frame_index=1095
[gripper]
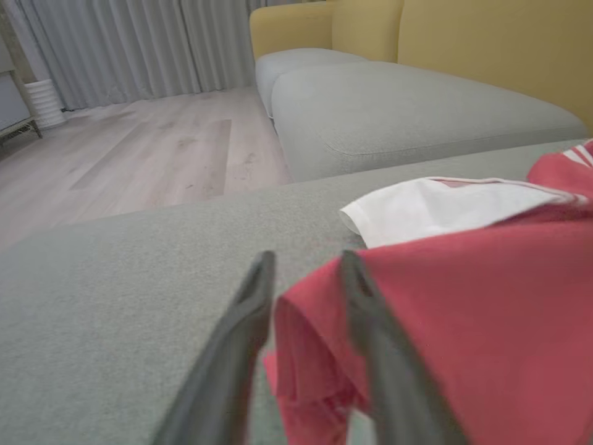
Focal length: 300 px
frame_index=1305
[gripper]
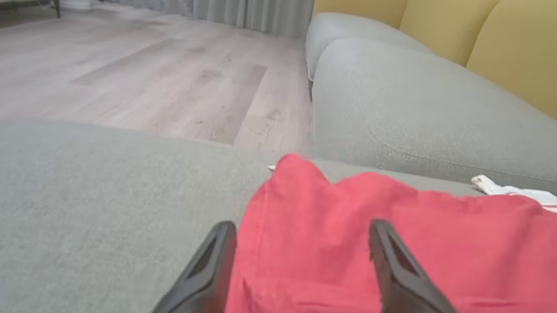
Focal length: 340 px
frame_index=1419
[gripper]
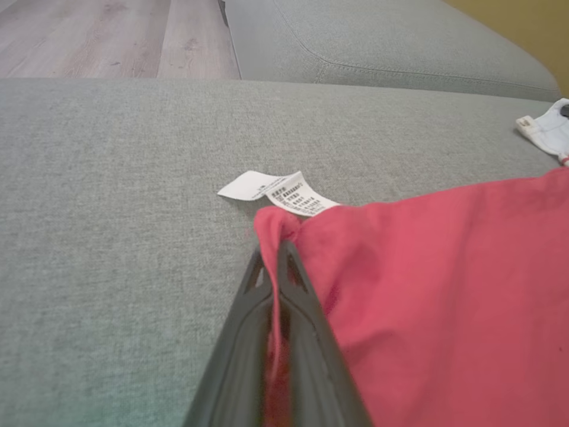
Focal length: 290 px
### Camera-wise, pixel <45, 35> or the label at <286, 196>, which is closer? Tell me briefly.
The label at <286, 196> is the nearer one.

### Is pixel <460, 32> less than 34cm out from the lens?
no

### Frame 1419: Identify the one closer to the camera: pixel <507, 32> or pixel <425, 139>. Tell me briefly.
It's pixel <425, 139>.

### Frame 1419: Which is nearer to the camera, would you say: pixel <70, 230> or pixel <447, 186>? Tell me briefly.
Should be pixel <70, 230>.

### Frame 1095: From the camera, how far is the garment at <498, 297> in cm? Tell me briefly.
It's 14.2cm away.

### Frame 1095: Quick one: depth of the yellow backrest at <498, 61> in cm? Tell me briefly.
82.3cm or so.

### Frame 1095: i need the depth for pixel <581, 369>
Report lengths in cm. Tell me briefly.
Depth: 13.3cm.

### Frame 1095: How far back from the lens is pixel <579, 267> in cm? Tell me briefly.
15.8cm from the camera.

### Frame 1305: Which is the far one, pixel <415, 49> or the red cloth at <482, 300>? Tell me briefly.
The more distant is pixel <415, 49>.

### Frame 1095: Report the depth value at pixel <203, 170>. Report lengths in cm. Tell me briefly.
The depth is 139.8cm.

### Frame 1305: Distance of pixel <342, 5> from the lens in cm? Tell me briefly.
Roughly 250.7cm.

